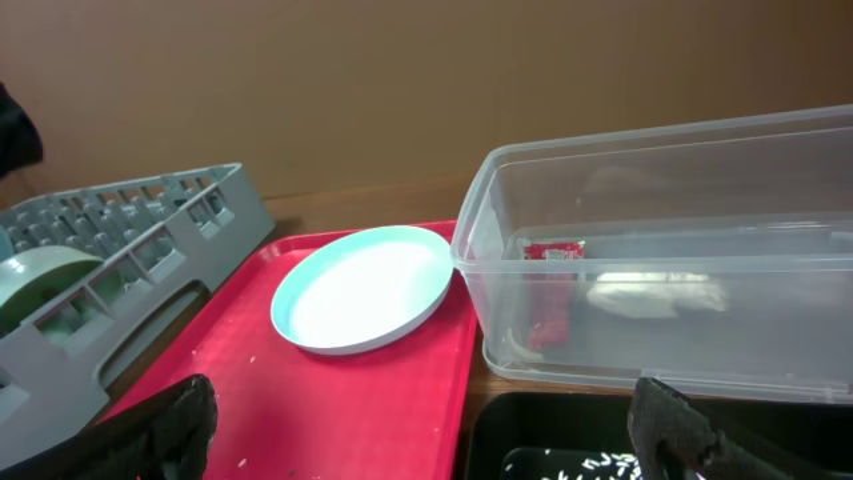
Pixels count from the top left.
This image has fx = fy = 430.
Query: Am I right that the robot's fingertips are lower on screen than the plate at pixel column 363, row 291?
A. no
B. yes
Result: B
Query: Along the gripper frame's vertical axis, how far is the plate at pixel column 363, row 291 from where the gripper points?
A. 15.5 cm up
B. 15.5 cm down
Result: B
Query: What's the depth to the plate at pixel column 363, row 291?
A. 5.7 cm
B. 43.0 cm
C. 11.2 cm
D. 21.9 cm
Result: B
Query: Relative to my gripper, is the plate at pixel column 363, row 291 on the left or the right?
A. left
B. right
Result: A
